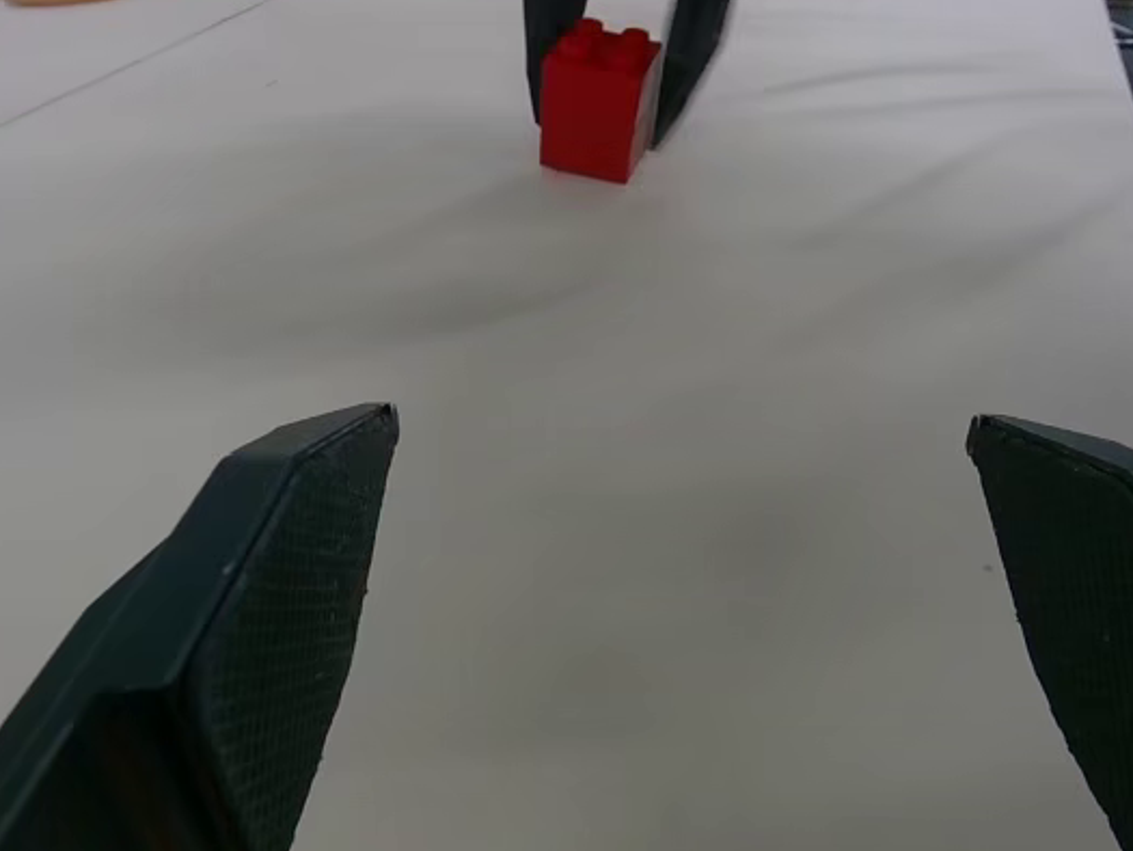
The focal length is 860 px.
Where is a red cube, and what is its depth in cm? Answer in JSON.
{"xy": [596, 98], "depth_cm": 27.8}
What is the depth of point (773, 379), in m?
0.217
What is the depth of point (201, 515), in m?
0.068
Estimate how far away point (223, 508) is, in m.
0.069
